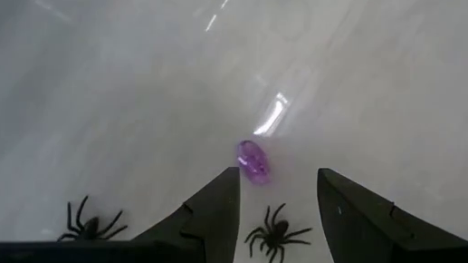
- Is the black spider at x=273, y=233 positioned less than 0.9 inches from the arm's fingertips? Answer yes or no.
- No
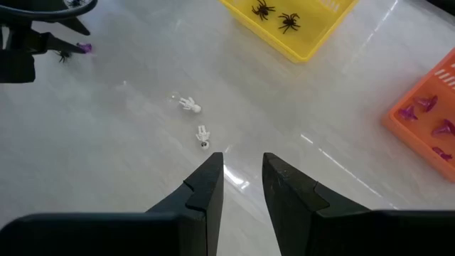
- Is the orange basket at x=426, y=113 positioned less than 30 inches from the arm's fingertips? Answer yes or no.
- Yes
